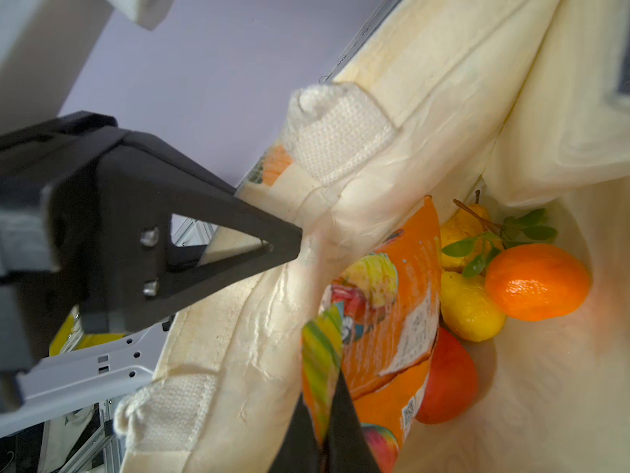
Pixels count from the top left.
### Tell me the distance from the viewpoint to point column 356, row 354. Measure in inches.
Roughly 3.6 in.

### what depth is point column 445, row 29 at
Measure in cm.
8.2 cm.

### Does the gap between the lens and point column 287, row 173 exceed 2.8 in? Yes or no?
yes

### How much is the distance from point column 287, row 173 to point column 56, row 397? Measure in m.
Straight line: 0.327 m.

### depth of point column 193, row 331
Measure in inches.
I'd say 5.3 in.

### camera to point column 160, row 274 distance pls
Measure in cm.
10.5 cm, roughly.

